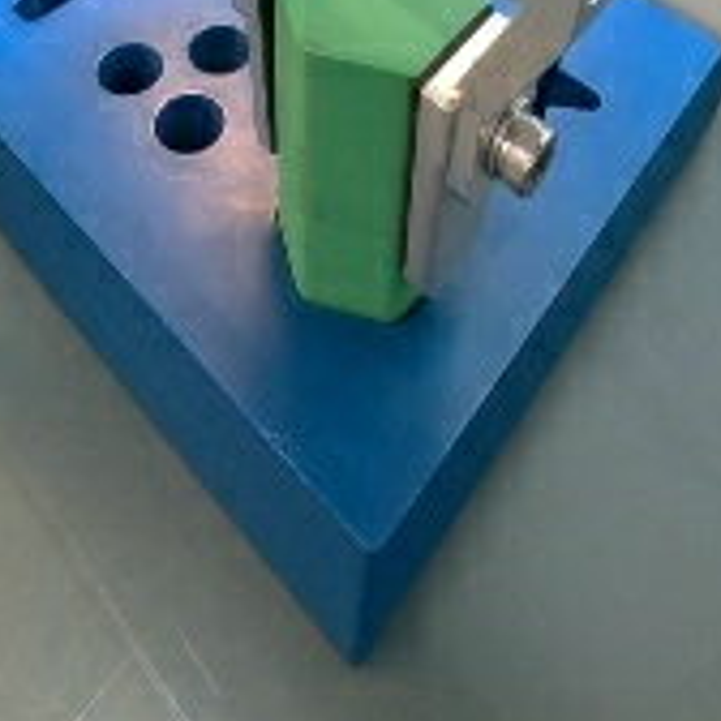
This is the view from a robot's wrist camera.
Question: what depth is the surface at (x=152, y=49) at
In m, please. Number only.
Answer: 0.198

Question: What distance separates the surface at (x=517, y=251) from the camera (m)? Number only.
Answer: 0.172

Question: Quick one: the surface at (x=79, y=216) nearer the lens than the surface at (x=83, y=422)? Yes or no?
Answer: Yes.

Question: What's the z-distance of the surface at (x=212, y=311) from the camera (m)? Number only.
Answer: 0.155

Question: need distance the surface at (x=152, y=49) to the surface at (x=409, y=366)
In m, please. Number only.
Answer: 0.113

Question: Please determine whether the surface at (x=474, y=465) is closer to the camera than the surface at (x=409, y=366). Yes or no?
Answer: No.

Question: Give the 3D distance separating the surface at (x=517, y=251) and the surface at (x=79, y=216). In m, please. Number only.
Answer: 0.111

